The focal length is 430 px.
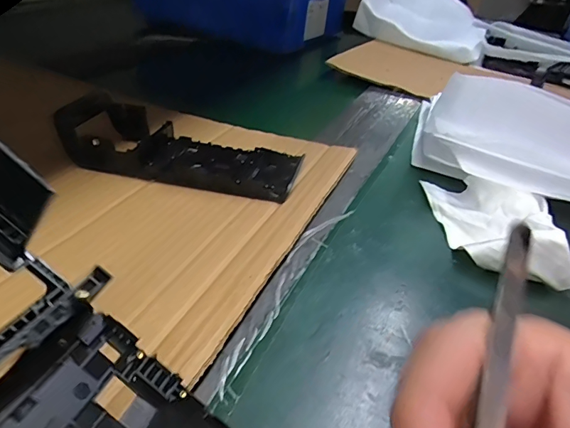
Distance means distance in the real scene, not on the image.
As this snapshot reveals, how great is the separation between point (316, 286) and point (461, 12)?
89.1 cm

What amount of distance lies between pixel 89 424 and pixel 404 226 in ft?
0.974

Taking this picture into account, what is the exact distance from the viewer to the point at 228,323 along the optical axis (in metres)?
0.246

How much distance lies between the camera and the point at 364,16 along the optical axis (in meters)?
0.903

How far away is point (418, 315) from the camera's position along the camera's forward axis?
0.285 m

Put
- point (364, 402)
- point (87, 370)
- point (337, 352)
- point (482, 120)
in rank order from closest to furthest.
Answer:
point (87, 370)
point (364, 402)
point (337, 352)
point (482, 120)

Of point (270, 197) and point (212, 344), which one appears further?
point (270, 197)

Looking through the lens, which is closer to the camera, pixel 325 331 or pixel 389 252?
pixel 325 331

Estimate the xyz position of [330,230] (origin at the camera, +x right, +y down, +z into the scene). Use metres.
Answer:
(0.037, 0.014, 0.352)

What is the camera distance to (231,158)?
0.412m

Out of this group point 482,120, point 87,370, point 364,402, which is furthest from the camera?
point 482,120

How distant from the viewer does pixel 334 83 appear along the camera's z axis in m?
0.839

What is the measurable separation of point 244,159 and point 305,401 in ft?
0.787

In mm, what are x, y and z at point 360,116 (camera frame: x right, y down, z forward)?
(97, -124, 553)

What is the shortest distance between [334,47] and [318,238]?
2.764 feet

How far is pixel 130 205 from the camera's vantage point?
364 mm

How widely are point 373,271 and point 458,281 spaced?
6.1 cm

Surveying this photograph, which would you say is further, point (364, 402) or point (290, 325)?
point (290, 325)

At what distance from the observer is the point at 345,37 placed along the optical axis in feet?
3.514

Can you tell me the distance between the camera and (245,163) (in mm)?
401

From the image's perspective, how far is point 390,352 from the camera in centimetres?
26.0

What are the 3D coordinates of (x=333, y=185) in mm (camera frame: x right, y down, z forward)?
(44, -25, 388)
